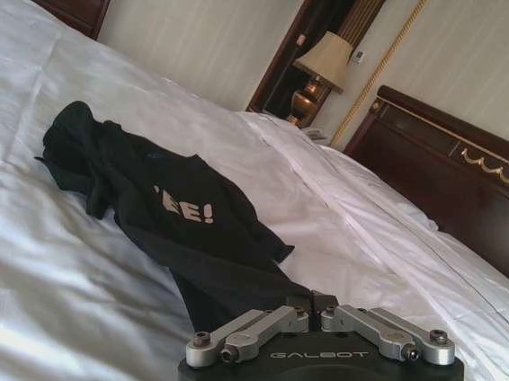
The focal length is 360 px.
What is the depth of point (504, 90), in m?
1.842
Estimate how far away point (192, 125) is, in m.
1.069
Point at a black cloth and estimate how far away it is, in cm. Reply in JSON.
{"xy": [181, 210], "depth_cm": 58.1}
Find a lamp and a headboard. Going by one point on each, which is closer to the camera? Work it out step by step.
Lamp: at (325, 62), depth ≈ 253.7 cm
Headboard: at (492, 193), depth ≈ 173.1 cm
Depths: 173.1 < 253.7
Answer: headboard
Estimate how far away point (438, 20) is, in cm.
226.2
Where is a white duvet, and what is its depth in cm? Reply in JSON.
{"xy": [96, 330], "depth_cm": 31.2}
